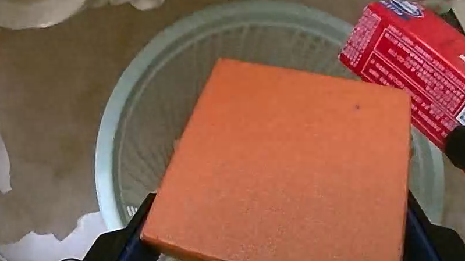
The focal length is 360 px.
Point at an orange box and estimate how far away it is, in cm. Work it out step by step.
Position in the image: (284, 182)
Opposite edges: (172, 156), (406, 202)
Size in pixels = sqrt((406 - 172)^2 + (202 - 156)^2) = 238 px
True size: about 6.8 cm
Distance = focal length * true size / size in pixels = 360 * 6.8 / 238 = 10.3 cm
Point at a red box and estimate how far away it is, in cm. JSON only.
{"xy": [401, 45], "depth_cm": 14.6}
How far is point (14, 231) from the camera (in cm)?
34.2
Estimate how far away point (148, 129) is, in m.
0.261
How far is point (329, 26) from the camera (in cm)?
28.4
